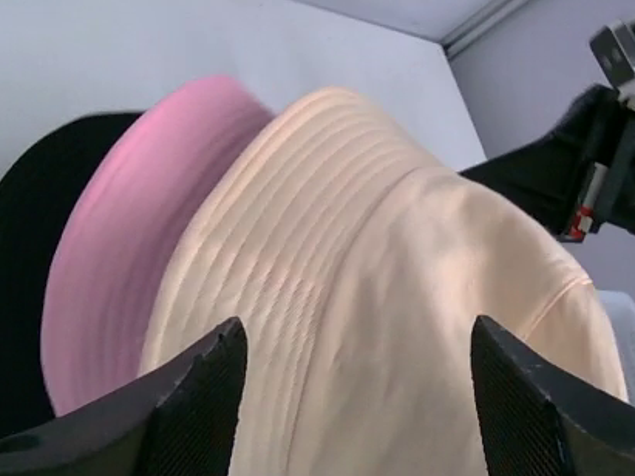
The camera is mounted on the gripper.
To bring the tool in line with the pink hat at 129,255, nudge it left.
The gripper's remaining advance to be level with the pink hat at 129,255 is 7.1 cm.
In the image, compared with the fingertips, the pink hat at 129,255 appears higher.
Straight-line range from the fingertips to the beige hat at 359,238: 8.9 cm.
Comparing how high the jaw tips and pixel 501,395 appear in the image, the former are higher.
